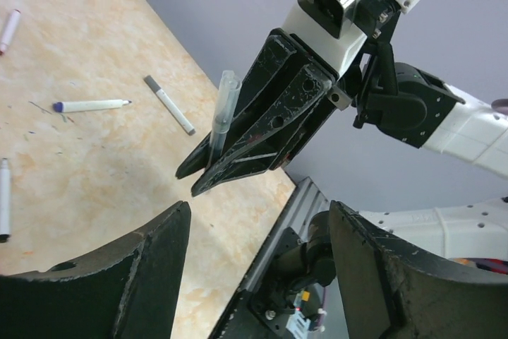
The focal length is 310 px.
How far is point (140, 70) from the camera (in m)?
0.517
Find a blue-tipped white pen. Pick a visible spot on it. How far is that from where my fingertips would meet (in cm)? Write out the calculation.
Where the fingertips would meet: at (259, 209), depth ≈ 14.9 cm
Blue-tipped white pen: at (66, 106), depth ≈ 36.6 cm
Forward = object depth - fingertip depth = 36.6 - 14.9 = 21.7 cm
Right of the fingertips ≈ -23.4 cm
Down from the fingertips ≈ -9.6 cm
Total distance = √(forward² + right² + down²) = √(21.7² + (-23.4)² + (-9.6)²) = 33.3 cm
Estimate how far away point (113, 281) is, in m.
0.070
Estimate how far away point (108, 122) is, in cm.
41.3
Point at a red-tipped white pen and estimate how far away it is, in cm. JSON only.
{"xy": [14, 17], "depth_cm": 38.3}
